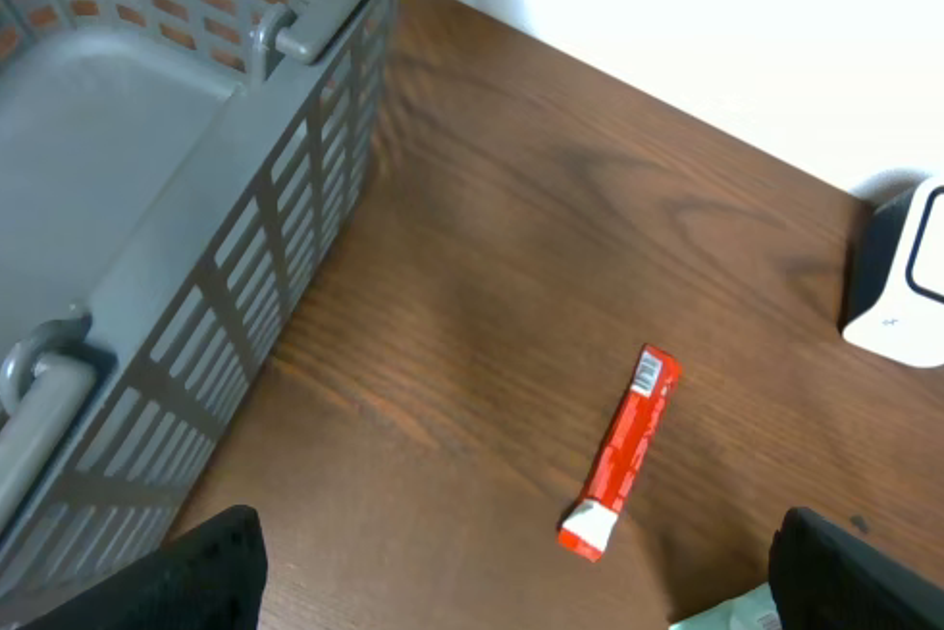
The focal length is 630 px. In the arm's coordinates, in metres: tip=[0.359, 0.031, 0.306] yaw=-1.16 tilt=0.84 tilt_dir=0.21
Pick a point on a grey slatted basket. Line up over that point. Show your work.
Grey slatted basket: at (228, 68)
Going straight down, the gripper lands at: (391, 553)
Gap right in the picture ≈ -0.137 m
Gap up in the picture ≈ 0.306 m
Picture right, in the arm's axes = (cos(yaw), sin(yaw)) = (cos(-1.16), sin(-1.16)) = (0.399, -0.917)
Picture up, in the arm's axes = (-sin(yaw), cos(yaw)) = (0.917, 0.399)
Move = gap right * picture right + gap up * picture up = -0.137 * (0.399, -0.917) + 0.306 * (0.917, 0.399) = (0.226, 0.248) m
Target = tip + move = (0.359, 0.031) + (0.226, 0.248) = (0.585, 0.279) m
Length of the move = sqrt(0.226^2 + 0.248^2) = 0.336 m
Lined up before moving (within 0.02 m)? 0.336 >= 0.02, so no
